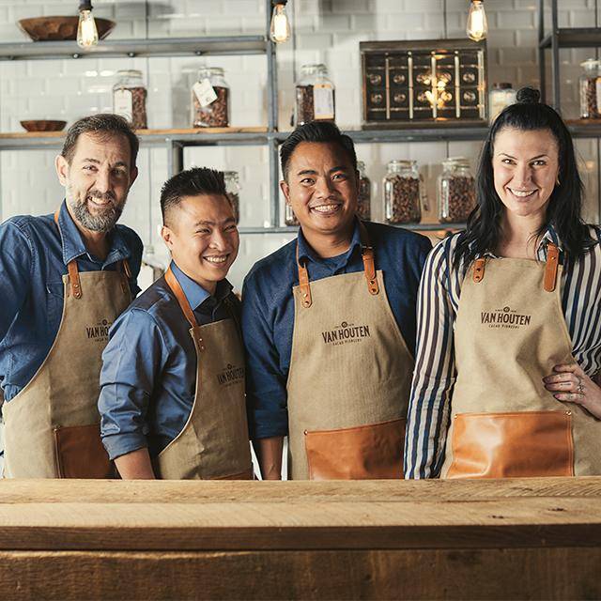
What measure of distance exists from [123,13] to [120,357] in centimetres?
283

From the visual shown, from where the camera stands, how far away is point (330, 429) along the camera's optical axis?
7.34 ft

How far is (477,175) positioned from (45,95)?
294 centimetres

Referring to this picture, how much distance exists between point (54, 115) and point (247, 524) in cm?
377

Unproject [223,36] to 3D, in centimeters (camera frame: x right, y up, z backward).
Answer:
(-38, 131, -427)

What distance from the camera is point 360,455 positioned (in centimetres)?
220

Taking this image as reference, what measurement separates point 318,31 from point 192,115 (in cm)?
79

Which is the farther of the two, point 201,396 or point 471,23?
point 471,23

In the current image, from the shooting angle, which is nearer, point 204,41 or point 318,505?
point 318,505

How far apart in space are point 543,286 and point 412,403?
0.41m

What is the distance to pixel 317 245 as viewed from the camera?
7.67 ft

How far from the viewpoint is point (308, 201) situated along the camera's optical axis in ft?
7.48

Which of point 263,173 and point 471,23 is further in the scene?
point 263,173

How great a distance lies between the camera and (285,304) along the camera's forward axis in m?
2.31

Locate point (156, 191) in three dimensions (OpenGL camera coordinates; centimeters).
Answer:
(-72, 55, -434)

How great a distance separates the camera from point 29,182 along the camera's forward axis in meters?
4.37

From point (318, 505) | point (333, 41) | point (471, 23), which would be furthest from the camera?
point (333, 41)

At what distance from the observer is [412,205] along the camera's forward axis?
12.7 feet

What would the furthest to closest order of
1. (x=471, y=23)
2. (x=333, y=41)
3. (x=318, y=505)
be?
(x=333, y=41)
(x=471, y=23)
(x=318, y=505)

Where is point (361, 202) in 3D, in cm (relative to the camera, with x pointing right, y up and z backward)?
(27, 44, -386)

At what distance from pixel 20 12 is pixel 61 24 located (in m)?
0.48

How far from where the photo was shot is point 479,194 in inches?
82.1

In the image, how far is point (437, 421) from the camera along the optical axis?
204 cm
